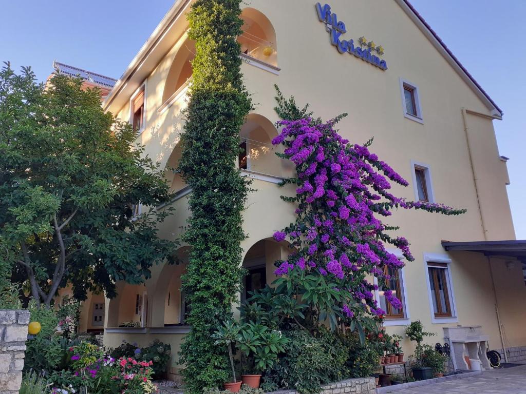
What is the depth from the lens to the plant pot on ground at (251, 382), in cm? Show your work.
Opposite edges: (242, 381), (260, 381)
Physical span across the view ≈ 31.4 cm
Span in pixels = 260 − 242 = 18 px
Focal length ≈ 420 px
Distance from the camera = focal length × physical span / span in pixels = 420 × 31.4 / 18 = 732.7 cm
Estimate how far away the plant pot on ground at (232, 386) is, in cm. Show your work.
Opposite edges: (224, 386), (241, 383)
Physical span across the view ≈ 30.1 cm
Span in pixels = √((241 − 224)² + (386 − 383)²) = 17 px
Distance from the camera = focal length × physical span / span in pixels = 420 × 30.1 / 17 = 743.6 cm
